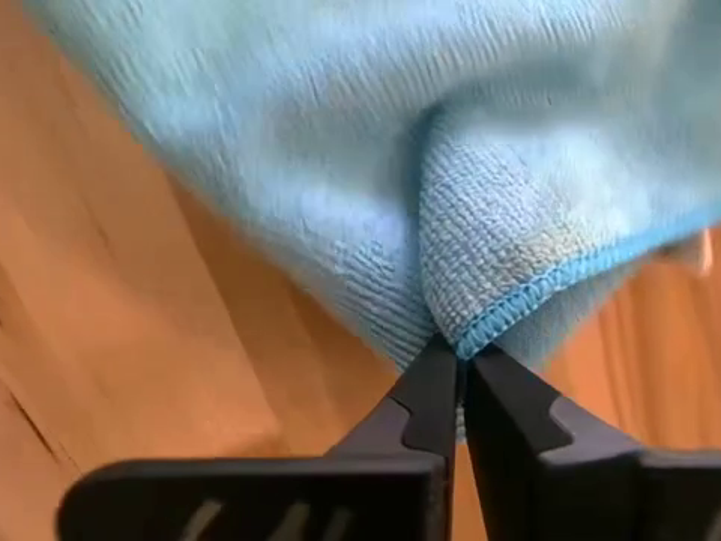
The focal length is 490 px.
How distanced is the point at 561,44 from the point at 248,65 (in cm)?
7.7

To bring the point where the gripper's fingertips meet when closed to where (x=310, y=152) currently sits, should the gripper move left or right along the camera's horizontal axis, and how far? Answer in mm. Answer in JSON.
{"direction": "left", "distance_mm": 35}

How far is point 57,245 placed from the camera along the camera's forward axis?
0.424 feet

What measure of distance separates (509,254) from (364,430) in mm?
55

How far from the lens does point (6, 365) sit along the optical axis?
0.438 ft

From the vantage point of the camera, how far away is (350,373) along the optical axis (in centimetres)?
14.3

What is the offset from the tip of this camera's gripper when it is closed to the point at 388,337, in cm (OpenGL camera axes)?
(-1.6, 0.3, -0.8)

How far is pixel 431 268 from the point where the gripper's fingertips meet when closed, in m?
0.02

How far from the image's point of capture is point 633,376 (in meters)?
0.15

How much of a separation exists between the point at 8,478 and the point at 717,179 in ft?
0.69

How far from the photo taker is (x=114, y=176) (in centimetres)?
12.8

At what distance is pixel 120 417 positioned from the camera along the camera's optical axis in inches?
5.45

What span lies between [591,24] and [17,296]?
0.16m

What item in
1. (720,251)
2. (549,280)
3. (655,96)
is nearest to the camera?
(549,280)

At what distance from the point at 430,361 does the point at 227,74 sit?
0.264ft

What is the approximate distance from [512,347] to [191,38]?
101 mm

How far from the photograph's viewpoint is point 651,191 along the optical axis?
0.393ft

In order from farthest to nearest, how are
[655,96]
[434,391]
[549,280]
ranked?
[655,96], [549,280], [434,391]

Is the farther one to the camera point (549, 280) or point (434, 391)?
point (549, 280)

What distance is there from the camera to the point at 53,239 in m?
0.13

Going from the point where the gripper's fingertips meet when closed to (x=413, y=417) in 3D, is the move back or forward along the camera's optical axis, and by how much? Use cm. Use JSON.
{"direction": "back", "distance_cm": 4.0}

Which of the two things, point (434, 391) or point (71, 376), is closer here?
point (434, 391)

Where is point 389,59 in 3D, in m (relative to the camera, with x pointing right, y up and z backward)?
(0.007, 0.051, -0.117)

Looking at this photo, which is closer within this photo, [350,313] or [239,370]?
[350,313]

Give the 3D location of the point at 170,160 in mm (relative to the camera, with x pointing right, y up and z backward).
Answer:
(-44, 26, -118)

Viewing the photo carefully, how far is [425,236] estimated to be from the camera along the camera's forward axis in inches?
4.35

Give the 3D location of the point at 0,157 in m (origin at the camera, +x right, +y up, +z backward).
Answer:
(-0.085, 0.027, -0.125)
